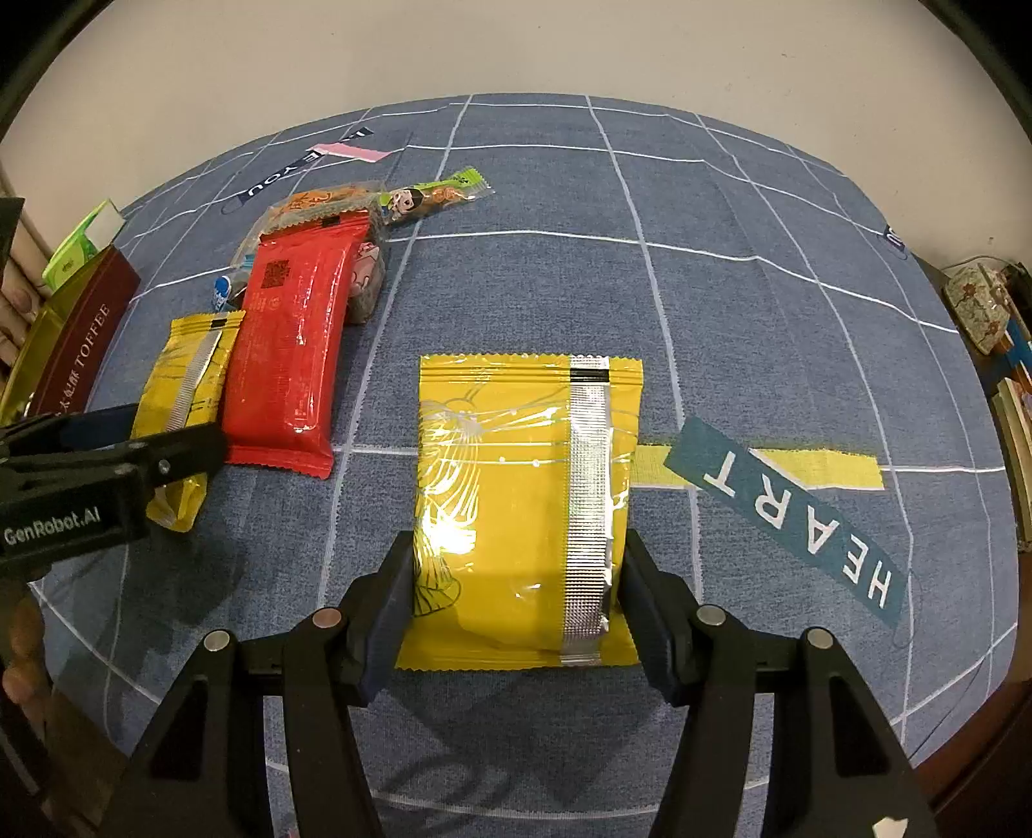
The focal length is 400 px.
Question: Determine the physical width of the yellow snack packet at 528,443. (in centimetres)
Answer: About 6.0 cm.

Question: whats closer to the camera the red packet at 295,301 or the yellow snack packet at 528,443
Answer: The yellow snack packet is closer.

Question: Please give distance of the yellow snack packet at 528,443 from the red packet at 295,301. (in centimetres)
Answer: Estimated: 11.0 cm.

